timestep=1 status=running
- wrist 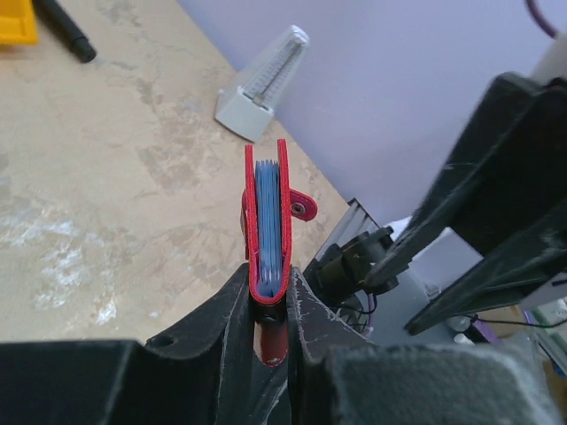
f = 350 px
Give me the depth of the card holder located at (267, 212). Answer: 133 mm
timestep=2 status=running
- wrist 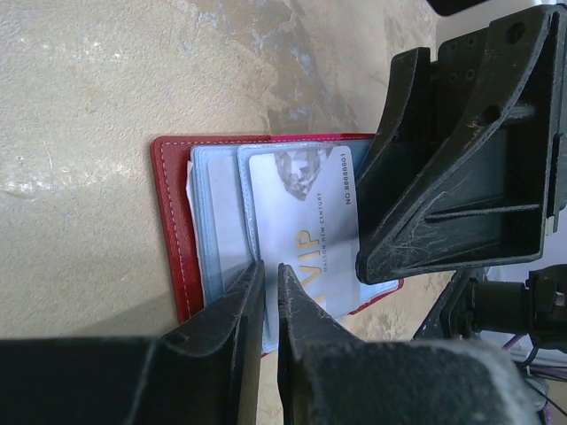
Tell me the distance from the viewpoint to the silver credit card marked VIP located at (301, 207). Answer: 155 mm
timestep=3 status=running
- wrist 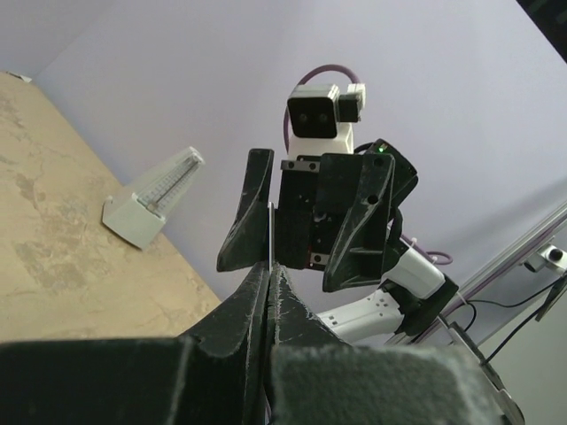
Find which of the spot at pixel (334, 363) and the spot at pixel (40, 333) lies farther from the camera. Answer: The spot at pixel (40, 333)
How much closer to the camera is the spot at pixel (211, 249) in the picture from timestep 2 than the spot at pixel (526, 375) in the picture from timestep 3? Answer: 1816 mm
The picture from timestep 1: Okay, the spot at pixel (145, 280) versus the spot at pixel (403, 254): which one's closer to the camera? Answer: The spot at pixel (403, 254)
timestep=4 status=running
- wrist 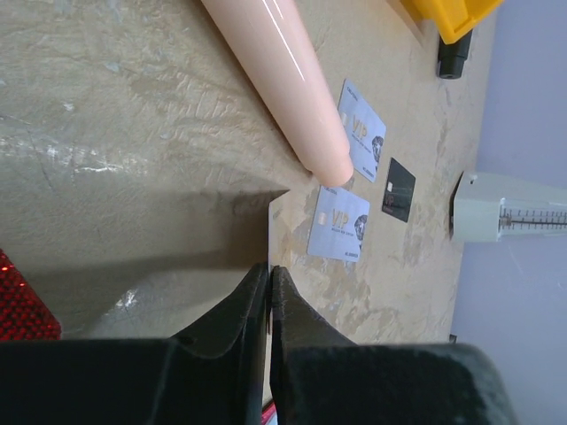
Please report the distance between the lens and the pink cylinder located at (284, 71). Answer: 151 mm
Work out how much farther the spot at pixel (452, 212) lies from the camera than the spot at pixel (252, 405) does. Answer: 507 mm
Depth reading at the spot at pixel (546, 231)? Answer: 526 mm
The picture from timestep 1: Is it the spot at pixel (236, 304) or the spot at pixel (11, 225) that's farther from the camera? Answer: The spot at pixel (11, 225)
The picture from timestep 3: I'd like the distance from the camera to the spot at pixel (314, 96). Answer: 281 mm
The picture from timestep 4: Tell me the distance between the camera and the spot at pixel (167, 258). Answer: 149 mm
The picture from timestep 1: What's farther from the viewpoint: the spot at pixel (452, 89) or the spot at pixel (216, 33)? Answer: The spot at pixel (216, 33)
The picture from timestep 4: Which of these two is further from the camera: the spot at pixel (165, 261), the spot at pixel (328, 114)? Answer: The spot at pixel (328, 114)
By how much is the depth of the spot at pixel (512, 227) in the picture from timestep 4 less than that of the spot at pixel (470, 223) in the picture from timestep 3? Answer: 229 mm
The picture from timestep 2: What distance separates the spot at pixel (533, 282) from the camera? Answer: 391 mm
